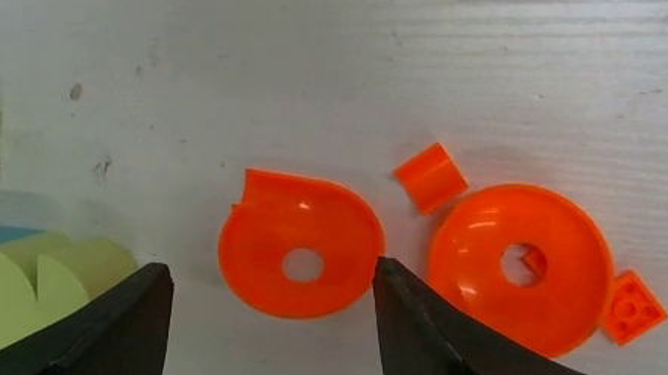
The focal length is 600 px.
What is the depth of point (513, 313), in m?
0.17
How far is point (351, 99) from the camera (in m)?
0.18
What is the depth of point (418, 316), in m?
0.10
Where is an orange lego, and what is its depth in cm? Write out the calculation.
Position in the image: (635, 311)
Opposite edges: (603, 329), (649, 292)
Size in pixels = sqrt((649 - 603)^2 + (329 - 292)^2) = 59 px
True size ≈ 1.6 cm
Depth = focal length * true size / size in pixels = 600 * 1.6 / 59 = 16.3 cm
